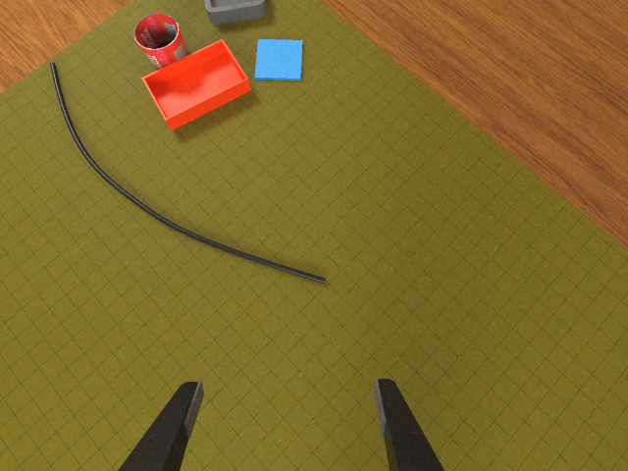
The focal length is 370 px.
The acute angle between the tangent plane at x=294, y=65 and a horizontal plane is 0 deg.
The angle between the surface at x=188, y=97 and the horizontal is 0 deg.
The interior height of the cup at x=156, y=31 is 4.0 cm.
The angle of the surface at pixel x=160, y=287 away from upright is 90 deg.
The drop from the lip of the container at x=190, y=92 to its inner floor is 2.0 cm.
